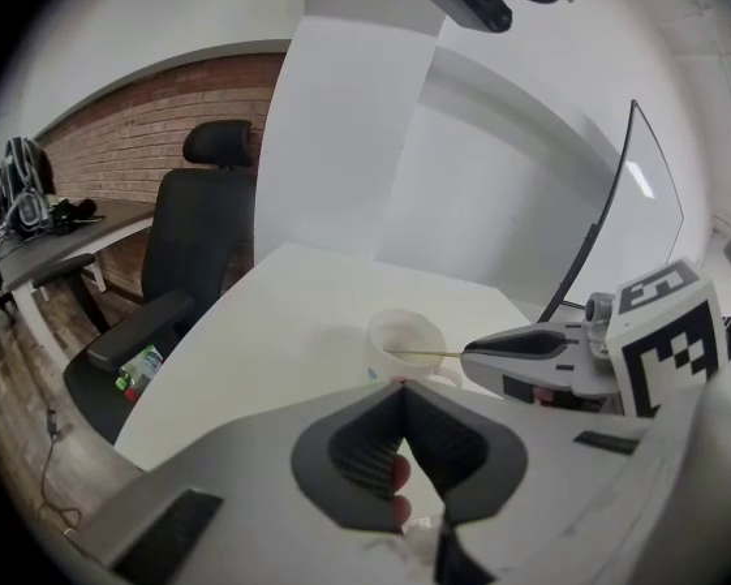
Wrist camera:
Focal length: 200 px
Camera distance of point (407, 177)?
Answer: Estimated at 635 millimetres.
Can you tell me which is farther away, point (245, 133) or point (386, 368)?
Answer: Looks like point (245, 133).
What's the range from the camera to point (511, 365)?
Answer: Approximately 115 millimetres.
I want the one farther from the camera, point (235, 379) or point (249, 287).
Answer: point (249, 287)
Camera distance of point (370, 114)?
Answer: 406 millimetres or so.
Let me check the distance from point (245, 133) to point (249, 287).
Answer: Close to 561 millimetres.
